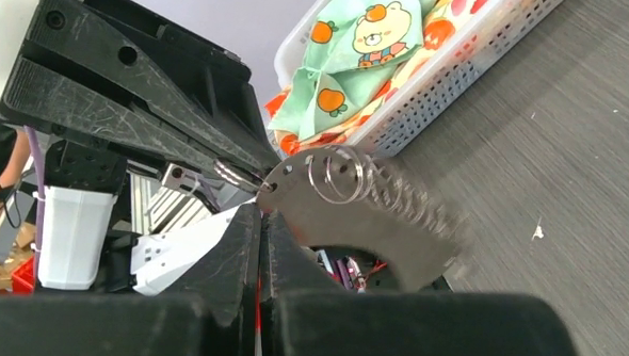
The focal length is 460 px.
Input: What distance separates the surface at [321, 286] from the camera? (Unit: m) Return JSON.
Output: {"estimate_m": 0.085}
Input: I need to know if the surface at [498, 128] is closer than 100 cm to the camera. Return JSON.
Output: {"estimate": true}
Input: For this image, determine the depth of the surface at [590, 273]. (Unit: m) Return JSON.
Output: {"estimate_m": 0.405}
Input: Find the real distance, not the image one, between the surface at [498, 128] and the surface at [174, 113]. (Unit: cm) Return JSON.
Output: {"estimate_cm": 41.5}
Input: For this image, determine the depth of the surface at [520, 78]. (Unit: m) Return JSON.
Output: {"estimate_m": 0.509}
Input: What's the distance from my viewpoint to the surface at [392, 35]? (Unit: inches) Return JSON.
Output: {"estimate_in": 21.2}
